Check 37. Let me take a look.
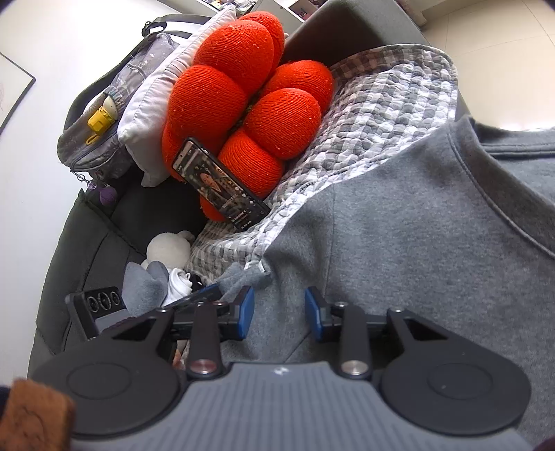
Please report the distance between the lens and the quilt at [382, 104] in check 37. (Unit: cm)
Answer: 29.7 centimetres
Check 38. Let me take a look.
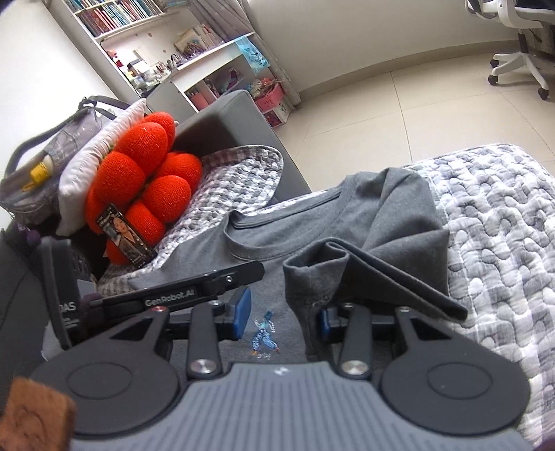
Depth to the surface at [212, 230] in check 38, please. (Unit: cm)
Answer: 38.7 centimetres
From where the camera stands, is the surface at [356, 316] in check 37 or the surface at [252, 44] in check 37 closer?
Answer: The surface at [356, 316] in check 37
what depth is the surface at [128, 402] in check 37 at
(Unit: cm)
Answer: 4.1 centimetres
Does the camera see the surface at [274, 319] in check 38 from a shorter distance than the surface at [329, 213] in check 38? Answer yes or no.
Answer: Yes
